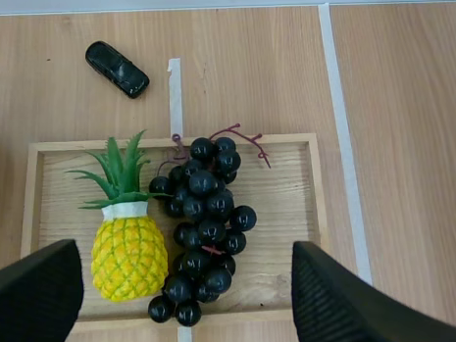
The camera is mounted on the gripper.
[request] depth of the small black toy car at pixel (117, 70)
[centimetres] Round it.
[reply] approximately 36 cm
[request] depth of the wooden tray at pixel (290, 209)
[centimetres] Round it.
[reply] approximately 35 cm
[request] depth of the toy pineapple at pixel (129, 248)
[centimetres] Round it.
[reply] approximately 28 cm
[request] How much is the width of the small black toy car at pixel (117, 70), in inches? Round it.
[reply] approximately 1 in
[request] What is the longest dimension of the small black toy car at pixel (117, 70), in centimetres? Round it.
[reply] approximately 7 cm
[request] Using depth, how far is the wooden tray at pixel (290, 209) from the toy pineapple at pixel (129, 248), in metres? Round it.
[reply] approximately 0.15 m
